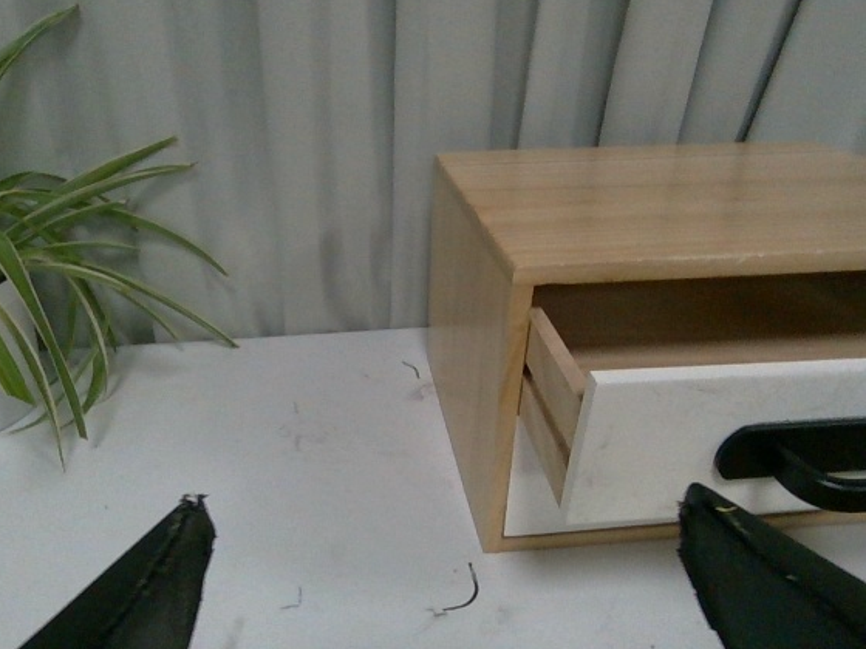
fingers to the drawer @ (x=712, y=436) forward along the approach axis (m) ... 0.131
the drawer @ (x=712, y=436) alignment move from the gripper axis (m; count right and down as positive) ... (+0.136, +0.088)
